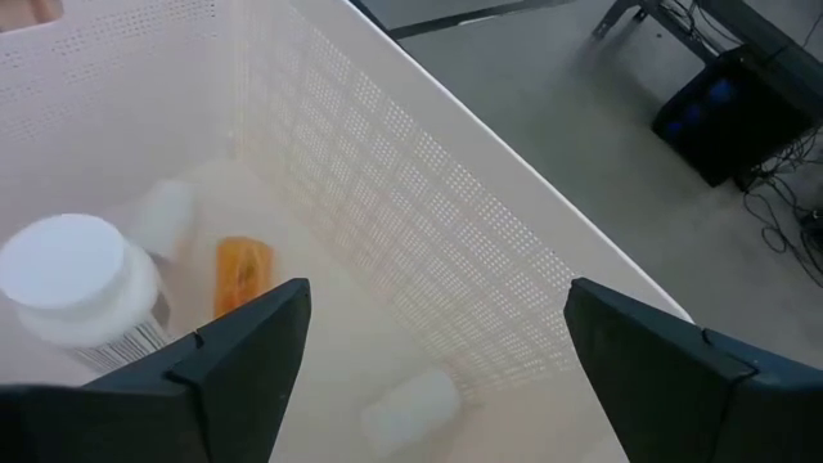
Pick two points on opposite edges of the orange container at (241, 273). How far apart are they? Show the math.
True span ≈ 4.3 cm
Edge pixels: (215, 277), (273, 277)
Span in pixels = 273 − 215 = 58 px
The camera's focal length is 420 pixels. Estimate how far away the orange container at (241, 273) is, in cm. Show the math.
Depth = focal length × true span ÷ span in pixels = 420 × 4.3 ÷ 58 = 31.1 cm
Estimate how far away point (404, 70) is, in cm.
22.1
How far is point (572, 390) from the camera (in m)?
0.233
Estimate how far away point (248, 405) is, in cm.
7.3
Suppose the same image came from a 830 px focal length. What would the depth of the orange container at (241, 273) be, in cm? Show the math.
Depth = focal length × true span ÷ span in pixels = 830 × 4.3 ÷ 58 = 61.5 cm
